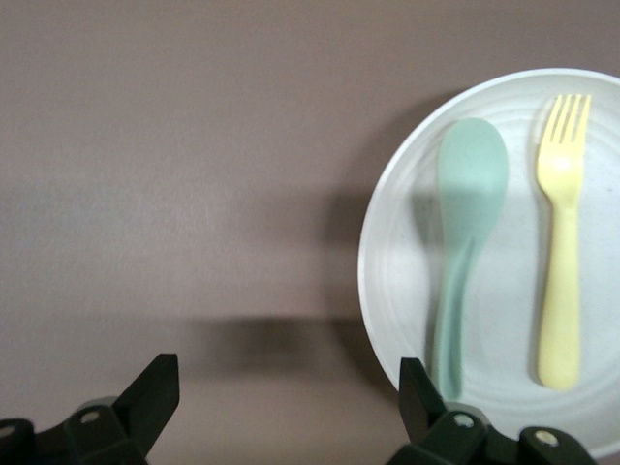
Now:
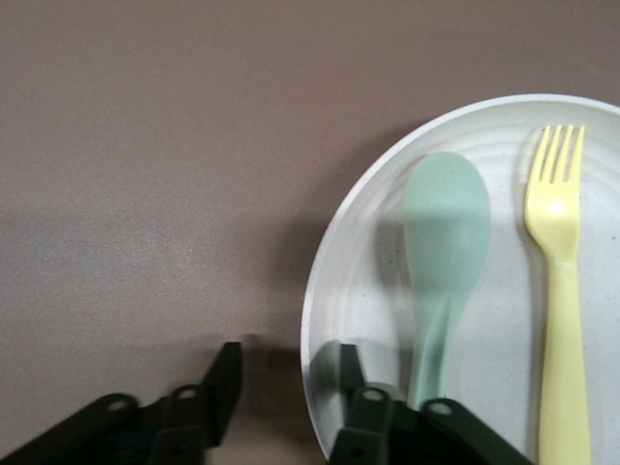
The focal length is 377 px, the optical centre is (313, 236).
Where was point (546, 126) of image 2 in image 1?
[559, 95]
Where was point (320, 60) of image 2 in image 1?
[366, 39]
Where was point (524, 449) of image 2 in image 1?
[527, 358]
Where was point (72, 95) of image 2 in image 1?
[159, 72]
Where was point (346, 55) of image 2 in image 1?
[388, 34]
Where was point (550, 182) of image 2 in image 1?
[559, 143]
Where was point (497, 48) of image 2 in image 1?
[519, 25]
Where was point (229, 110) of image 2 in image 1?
[290, 84]
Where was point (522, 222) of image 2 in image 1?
[534, 176]
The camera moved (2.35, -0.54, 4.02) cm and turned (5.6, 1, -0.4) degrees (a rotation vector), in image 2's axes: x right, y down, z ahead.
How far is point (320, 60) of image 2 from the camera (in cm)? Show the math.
Same point in image 1: (366, 39)
Lens distortion: small
Corrected for the turn = (366, 39) rotated by (-5.6, -1, 0.4) degrees = (358, 84)
Shift in x = 358 − 320 = 38 px
Pixels from centre = 358 − 313 = 45 px
Depth = (focal length × move right − pixels from centre × move ahead) ÷ shift = (377 × 2.35 − 45 × 4.02) ÷ 38 = (885.95 − 180.9) ÷ 38 = 705.05 ÷ 38 = 18.6 cm
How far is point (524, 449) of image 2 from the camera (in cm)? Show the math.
Same point in image 1: (527, 358)
Lens distortion: small
Corrected for the turn = (527, 358) rotated by (-5.6, -1, 0.4) degrees = (525, 400)
Shift in y = 400 − 449 = -49 px
Pixels from centre = 400 − 236 = 164 px
Depth = (focal length × move down − pixels from centre × move ahead) ÷ shift = (377 × (-0.54) − 164 × 4.02) ÷ (-49) = (-203.58 − 659.28) ÷ (-49) = -862.86 ÷ (-49) = 17.6 cm
